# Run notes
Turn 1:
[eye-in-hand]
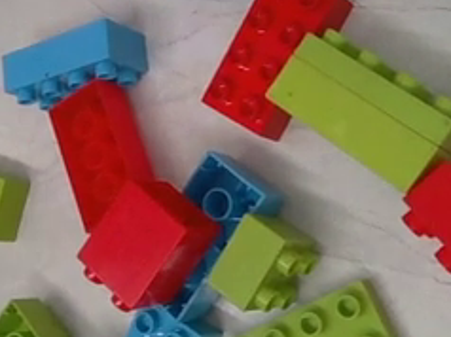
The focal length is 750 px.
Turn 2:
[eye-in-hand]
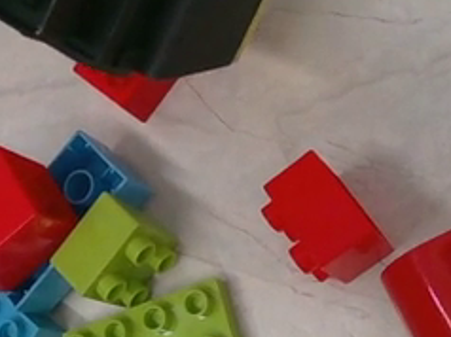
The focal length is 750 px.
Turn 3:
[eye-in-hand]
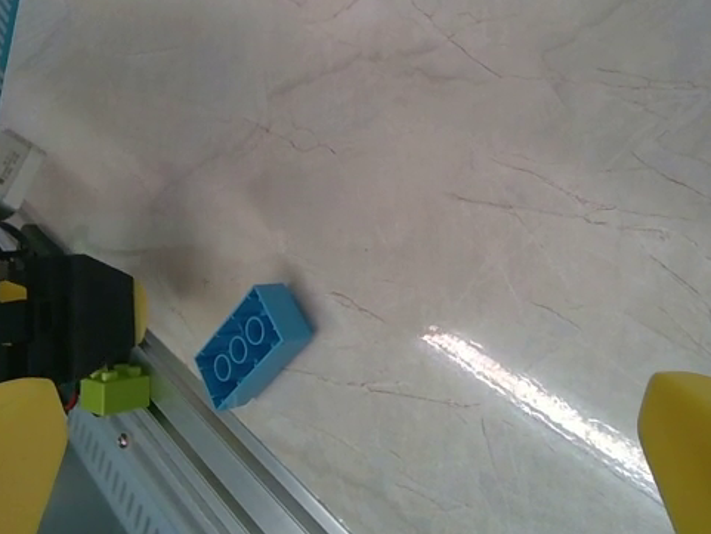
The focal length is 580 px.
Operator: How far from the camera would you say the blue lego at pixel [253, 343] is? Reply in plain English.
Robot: The depth is 27.4 cm.
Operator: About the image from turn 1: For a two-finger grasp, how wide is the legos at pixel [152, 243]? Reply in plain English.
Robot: It measures about 4.1 cm.
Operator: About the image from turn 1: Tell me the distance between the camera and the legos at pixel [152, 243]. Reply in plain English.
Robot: About 27.2 cm from the camera.
